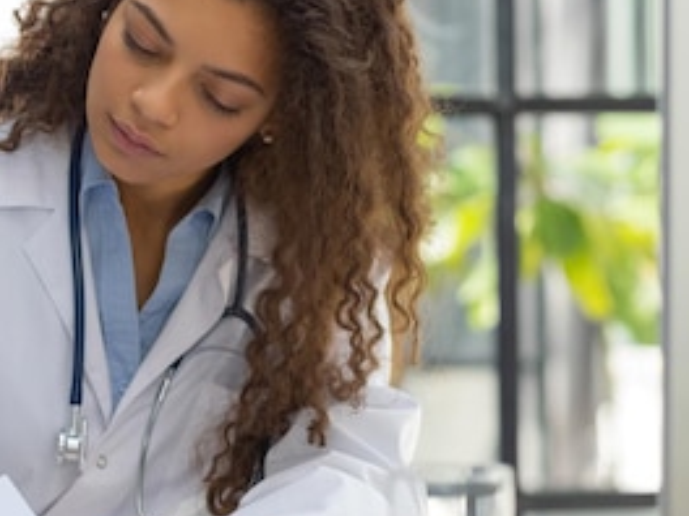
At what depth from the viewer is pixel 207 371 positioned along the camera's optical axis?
2.17m

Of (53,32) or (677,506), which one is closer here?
(677,506)

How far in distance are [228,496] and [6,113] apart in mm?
500

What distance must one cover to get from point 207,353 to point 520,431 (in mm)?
2142

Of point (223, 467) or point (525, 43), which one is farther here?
point (525, 43)

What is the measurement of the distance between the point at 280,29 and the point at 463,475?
0.84 metres

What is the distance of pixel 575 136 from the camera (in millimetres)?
4301

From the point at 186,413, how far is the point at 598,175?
2.34m

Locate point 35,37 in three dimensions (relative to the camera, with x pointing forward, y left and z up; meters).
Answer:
(2.28, 0.33, 0.24)

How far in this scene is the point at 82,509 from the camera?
2.11 metres

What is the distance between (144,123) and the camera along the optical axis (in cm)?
202

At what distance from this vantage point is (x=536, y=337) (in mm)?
4302

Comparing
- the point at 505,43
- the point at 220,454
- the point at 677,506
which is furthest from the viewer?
the point at 505,43

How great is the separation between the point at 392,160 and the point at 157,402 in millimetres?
396

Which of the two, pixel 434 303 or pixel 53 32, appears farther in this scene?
pixel 434 303

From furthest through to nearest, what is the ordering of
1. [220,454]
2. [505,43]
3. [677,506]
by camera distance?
[505,43], [220,454], [677,506]

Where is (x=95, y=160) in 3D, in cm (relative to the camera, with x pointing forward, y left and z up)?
(218, 26, 10)

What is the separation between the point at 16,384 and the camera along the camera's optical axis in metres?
2.10

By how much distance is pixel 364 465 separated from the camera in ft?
6.64

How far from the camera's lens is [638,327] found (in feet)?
14.5

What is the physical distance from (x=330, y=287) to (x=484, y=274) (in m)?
2.05

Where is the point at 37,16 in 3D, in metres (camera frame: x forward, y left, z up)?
(2.32, 0.34, 0.26)

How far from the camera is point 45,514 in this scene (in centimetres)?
211
